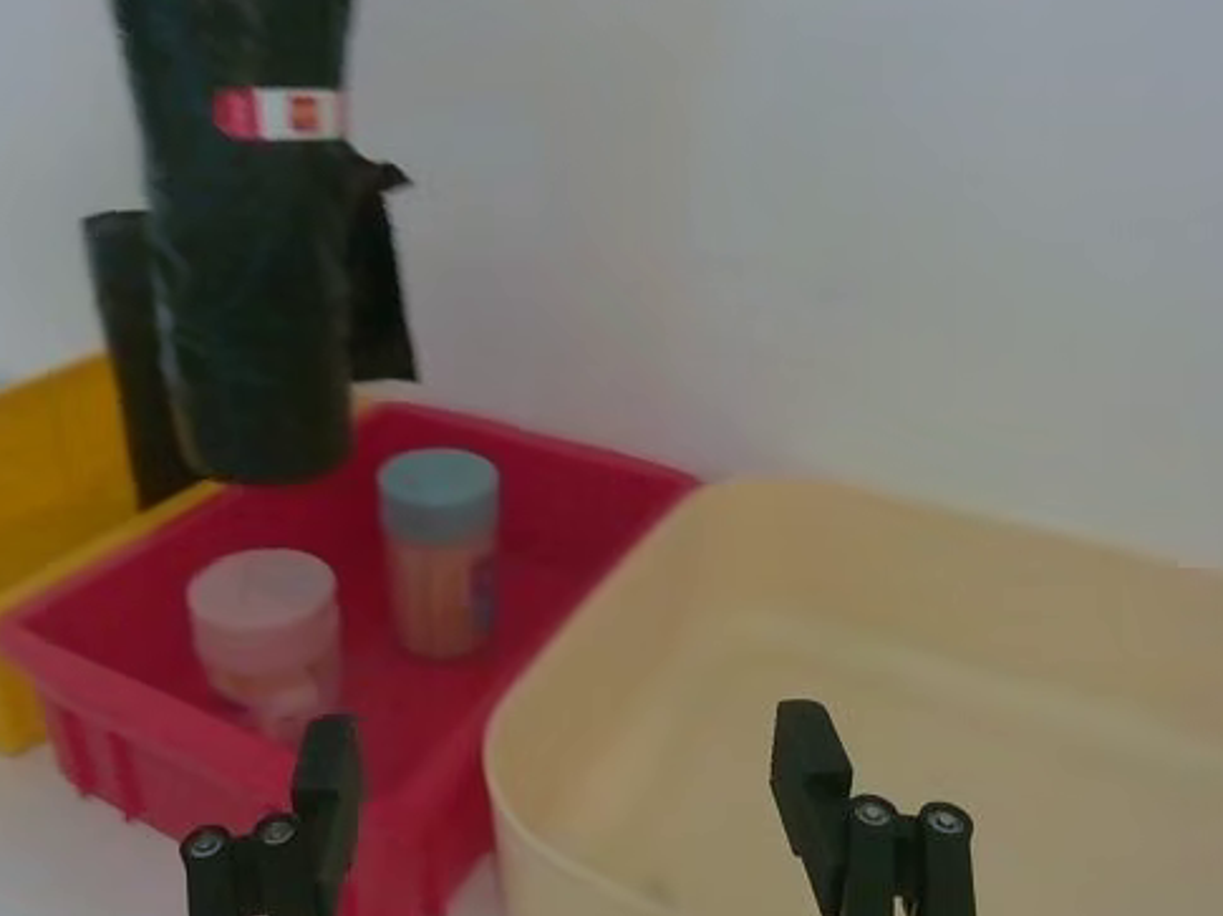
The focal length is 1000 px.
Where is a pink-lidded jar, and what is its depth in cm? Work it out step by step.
Position in the image: (263, 614)
Endpoints: (195, 645), (339, 645)
Size in the image = 339 - 195 = 144 px
Physical size: about 5.3 cm
Distance from the camera = focal length * physical size / size in the image = 1000 * 5.3 / 144 = 36.8 cm
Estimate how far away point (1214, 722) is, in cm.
36.6
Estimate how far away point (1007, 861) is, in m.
0.339
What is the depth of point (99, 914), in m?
0.319
